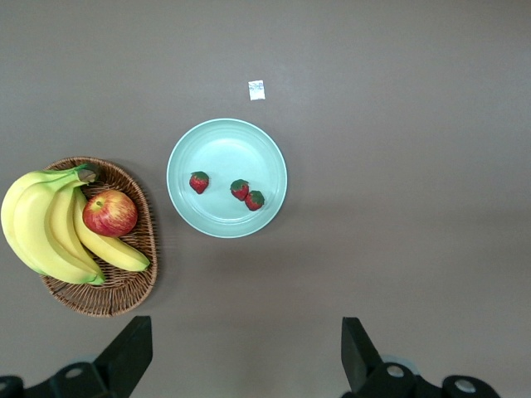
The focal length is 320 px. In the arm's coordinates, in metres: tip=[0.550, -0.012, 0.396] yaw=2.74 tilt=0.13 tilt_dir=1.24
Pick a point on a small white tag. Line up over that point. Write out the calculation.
Small white tag: at (257, 93)
Spot straight below the gripper: (259, 190)
Error right in the picture ≈ 0.000 m
Error up in the picture ≈ 0.159 m
Picture right, in the arm's axes = (cos(yaw), sin(yaw)) = (cos(2.74), sin(2.74)) = (-0.920, 0.391)
Picture up, in the arm's axes = (-sin(yaw), cos(yaw)) = (-0.391, -0.920)
Move = error right · picture right + error up · picture up = 0.000 · (-0.920, 0.391) + 0.159 · (-0.391, -0.920) = (-0.062, -0.146) m
New position = tip + move = (0.550, -0.012) + (-0.062, -0.146) = (0.488, -0.158) m
Distance to move = √((-0.062)² + (-0.146)²) = 0.159 m
Lined up before the move (within 0.02 m)? 0.159 ≥ 0.02, so no
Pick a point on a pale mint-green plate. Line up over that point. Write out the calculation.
Pale mint-green plate: at (231, 149)
Spot straight below the gripper: (259, 190)
Error right in the picture ≈ -0.047 m
Error up in the picture ≈ 0.068 m
Picture right, in the arm's axes = (cos(yaw), sin(yaw)) = (cos(2.74), sin(2.74)) = (-0.920, 0.391)
Picture up, in the arm's axes = (-sin(yaw), cos(yaw)) = (-0.391, -0.920)
Move = error right · picture right + error up · picture up = -0.047 · (-0.920, 0.391) + 0.068 · (-0.391, -0.920) = (0.017, -0.081) m
New position = tip + move = (0.550, -0.012) + (0.017, -0.081) = (0.567, -0.093) m
Distance to move = √(0.017² + (-0.081)²) = 0.083 m
Lined up before the move (within 0.02 m)? 0.083 ≥ 0.02, so no
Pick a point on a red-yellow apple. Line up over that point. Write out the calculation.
Red-yellow apple: at (109, 211)
Spot straight below the gripper: (259, 190)
Error right in the picture ≈ -0.227 m
Error up in the picture ≈ -0.017 m
Picture right, in the arm's axes = (cos(yaw), sin(yaw)) = (cos(2.74), sin(2.74)) = (-0.920, 0.391)
Picture up, in the arm's axes = (-sin(yaw), cos(yaw)) = (-0.391, -0.920)
Move = error right · picture right + error up · picture up = -0.227 · (-0.920, 0.391) + (-0.017) · (-0.391, -0.920) = (0.215, -0.073) m
New position = tip + move = (0.550, -0.012) + (0.215, -0.073) = (0.765, -0.085) m
Distance to move = √(0.215² + (-0.073)²) = 0.227 m
Lined up before the move (within 0.02 m)? 0.227 ≥ 0.02, so no
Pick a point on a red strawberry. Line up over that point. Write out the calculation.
Red strawberry: at (200, 178)
Spot straight below the gripper: (259, 190)
Error right in the picture ≈ -0.094 m
Error up in the picture ≈ 0.025 m
Picture right, in the arm's axes = (cos(yaw), sin(yaw)) = (cos(2.74), sin(2.74)) = (-0.920, 0.391)
Picture up, in the arm's axes = (-sin(yaw), cos(yaw)) = (-0.391, -0.920)
Move = error right · picture right + error up · picture up = -0.094 · (-0.920, 0.391) + 0.025 · (-0.391, -0.920) = (0.077, -0.060) m
New position = tip + move = (0.550, -0.012) + (0.077, -0.060) = (0.627, -0.072) m
Distance to move = √(0.077² + (-0.060)²) = 0.098 m
Lined up before the move (within 0.02 m)? 0.098 ≥ 0.02, so no
